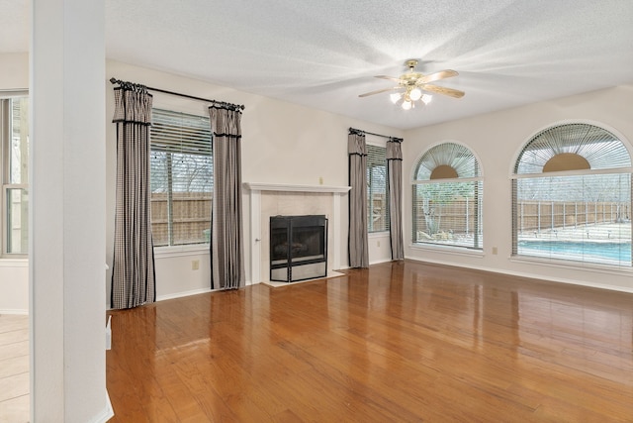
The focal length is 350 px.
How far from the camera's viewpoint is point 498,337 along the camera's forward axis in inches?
122

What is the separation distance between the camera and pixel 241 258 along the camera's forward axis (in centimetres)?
473

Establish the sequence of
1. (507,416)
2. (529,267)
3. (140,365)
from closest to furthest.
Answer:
(507,416) < (140,365) < (529,267)

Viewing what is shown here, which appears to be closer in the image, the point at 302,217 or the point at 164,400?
the point at 164,400

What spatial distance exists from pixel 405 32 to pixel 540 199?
153 inches

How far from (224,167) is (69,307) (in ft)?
10.2

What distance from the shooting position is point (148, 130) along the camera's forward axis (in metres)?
4.01

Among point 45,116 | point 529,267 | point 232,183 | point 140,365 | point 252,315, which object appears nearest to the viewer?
point 45,116

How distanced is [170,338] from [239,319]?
69 centimetres

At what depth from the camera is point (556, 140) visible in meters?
5.36

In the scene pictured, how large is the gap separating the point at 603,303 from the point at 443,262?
9.06ft

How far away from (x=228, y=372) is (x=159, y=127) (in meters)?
3.12

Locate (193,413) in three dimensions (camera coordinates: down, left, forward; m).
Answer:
(1.14, 0.69, 1.97)

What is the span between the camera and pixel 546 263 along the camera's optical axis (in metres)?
5.44

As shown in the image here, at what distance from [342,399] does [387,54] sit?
3.28 metres

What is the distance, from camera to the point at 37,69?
1574 millimetres

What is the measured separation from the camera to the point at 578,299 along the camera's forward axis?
4.32m

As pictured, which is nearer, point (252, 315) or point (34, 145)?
point (34, 145)

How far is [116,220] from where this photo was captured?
3781 mm

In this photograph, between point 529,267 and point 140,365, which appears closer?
point 140,365

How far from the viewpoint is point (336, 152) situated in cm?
614

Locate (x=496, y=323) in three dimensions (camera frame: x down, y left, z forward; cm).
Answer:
(110, -177, 346)

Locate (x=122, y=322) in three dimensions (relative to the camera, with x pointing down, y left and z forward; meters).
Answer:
(1.08, 1.90, 3.42)
